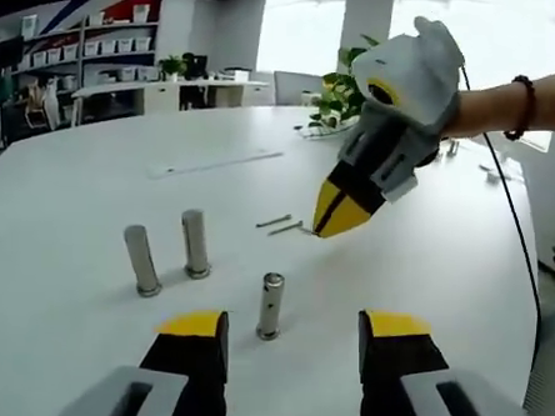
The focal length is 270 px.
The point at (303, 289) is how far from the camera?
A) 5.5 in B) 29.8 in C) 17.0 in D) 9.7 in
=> D) 9.7 in
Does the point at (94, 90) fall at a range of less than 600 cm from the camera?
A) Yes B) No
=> A) Yes
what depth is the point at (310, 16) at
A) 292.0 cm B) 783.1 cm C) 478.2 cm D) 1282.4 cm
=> A) 292.0 cm
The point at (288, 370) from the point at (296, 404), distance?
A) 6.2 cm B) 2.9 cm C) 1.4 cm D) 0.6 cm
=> B) 2.9 cm
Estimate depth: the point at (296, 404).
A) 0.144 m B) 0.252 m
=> A) 0.144 m
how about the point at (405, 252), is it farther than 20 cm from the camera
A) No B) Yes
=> B) Yes
